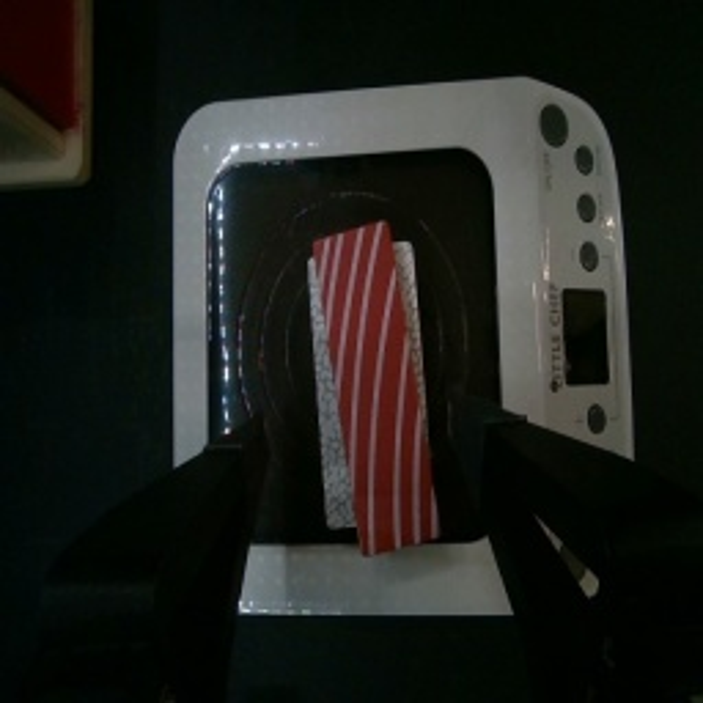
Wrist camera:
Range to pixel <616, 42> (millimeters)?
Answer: 162 mm.
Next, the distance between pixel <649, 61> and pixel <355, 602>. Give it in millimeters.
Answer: 186 mm.
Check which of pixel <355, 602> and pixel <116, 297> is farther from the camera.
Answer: Pixel <116, 297>.
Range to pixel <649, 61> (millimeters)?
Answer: 161 mm.
